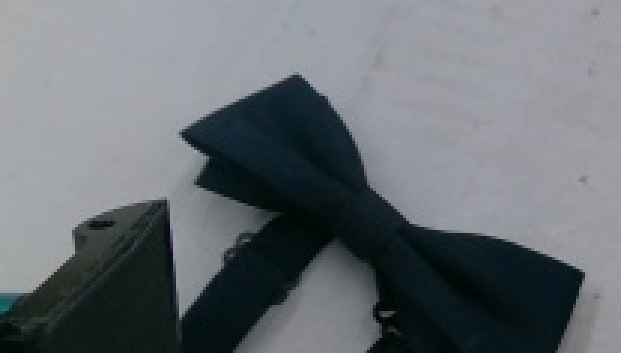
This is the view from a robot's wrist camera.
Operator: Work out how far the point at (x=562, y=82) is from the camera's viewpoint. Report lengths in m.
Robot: The camera is 0.214 m from the point at (x=562, y=82).
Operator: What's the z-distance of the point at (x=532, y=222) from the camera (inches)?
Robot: It's roughly 7.5 in from the lens.
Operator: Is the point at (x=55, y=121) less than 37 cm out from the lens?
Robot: Yep
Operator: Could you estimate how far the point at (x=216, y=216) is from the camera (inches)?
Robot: 8.2 in, roughly.
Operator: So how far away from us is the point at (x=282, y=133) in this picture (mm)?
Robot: 198 mm or so.
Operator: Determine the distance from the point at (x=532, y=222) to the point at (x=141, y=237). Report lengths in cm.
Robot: My estimate is 13.5 cm.
